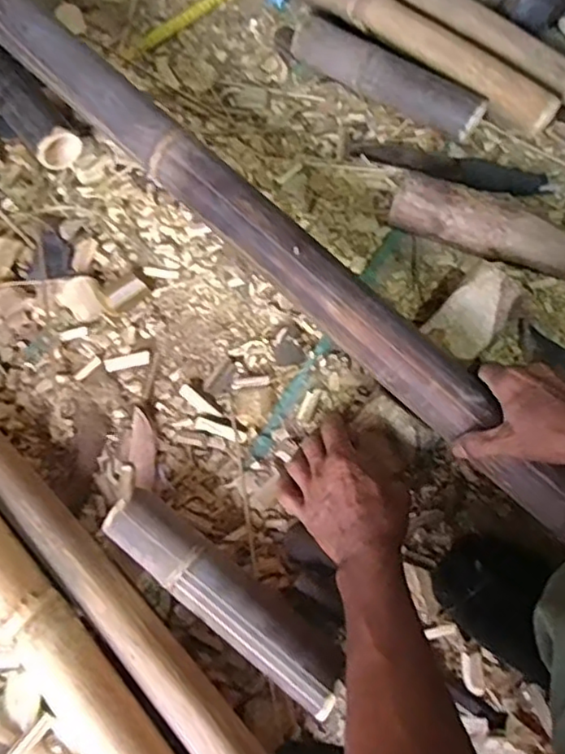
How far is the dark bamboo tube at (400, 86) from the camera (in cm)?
81.8
